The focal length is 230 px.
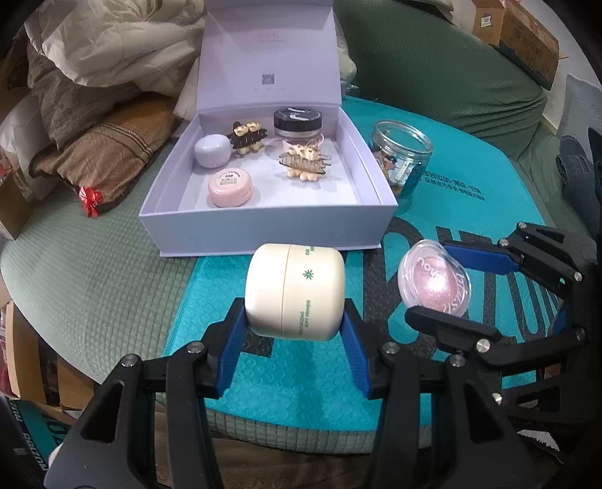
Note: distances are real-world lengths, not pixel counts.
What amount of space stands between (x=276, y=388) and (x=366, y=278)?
0.131m

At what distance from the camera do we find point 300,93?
0.295 metres

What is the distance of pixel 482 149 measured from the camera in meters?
0.442

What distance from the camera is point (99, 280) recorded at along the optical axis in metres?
0.196

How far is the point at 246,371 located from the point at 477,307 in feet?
0.828

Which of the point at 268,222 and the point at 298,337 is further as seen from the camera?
the point at 268,222

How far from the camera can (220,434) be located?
139mm

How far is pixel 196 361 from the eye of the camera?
70 mm

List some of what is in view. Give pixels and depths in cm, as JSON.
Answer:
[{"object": "cream jar", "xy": [295, 295], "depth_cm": 10.9}, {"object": "teal bubble mailer", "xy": [285, 391], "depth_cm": 15.7}, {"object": "open lavender gift box", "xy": [263, 231], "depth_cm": 19.7}]

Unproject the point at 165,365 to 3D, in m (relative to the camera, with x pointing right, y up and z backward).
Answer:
(-0.050, -0.047, -0.070)

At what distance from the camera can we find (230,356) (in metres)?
0.082

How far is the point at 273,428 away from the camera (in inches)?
5.50

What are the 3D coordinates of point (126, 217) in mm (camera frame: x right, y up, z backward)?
(-230, 37, -251)

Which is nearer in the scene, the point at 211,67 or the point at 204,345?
the point at 204,345

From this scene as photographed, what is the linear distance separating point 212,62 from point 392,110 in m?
0.448

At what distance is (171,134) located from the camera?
324 millimetres

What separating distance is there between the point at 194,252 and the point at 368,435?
0.767 feet
